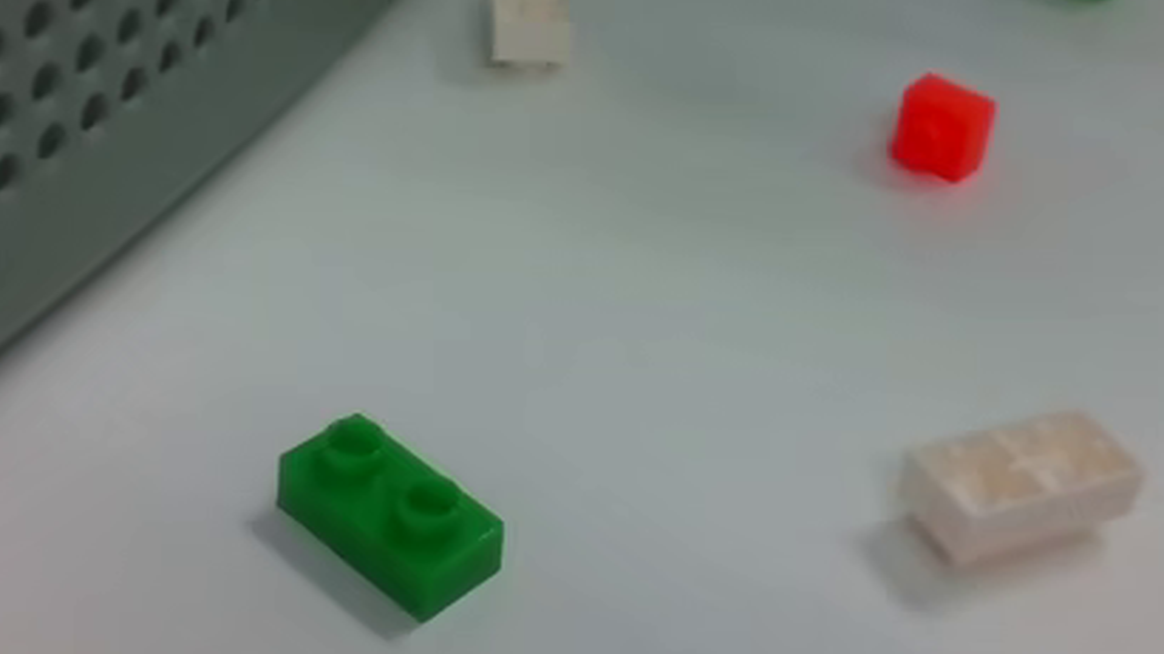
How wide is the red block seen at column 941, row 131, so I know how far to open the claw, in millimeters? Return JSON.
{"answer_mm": 18}
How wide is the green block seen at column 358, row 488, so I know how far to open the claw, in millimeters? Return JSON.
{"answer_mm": 18}
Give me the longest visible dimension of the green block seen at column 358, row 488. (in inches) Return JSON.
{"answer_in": 1.3}
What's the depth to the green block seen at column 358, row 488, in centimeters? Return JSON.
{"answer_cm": 24.8}
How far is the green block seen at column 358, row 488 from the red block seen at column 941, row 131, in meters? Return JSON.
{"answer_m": 0.153}
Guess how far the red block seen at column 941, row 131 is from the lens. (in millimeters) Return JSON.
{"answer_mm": 341}
